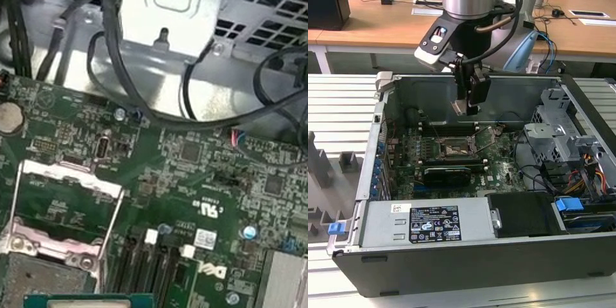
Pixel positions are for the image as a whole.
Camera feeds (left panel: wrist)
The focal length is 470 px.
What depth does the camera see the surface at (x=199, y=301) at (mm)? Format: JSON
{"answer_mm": 306}
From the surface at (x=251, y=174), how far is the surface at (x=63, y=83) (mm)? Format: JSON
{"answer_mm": 141}
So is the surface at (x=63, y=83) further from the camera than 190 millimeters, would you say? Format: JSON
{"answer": true}
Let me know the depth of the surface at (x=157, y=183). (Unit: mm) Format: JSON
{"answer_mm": 312}
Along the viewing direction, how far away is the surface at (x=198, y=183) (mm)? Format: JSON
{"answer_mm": 316}
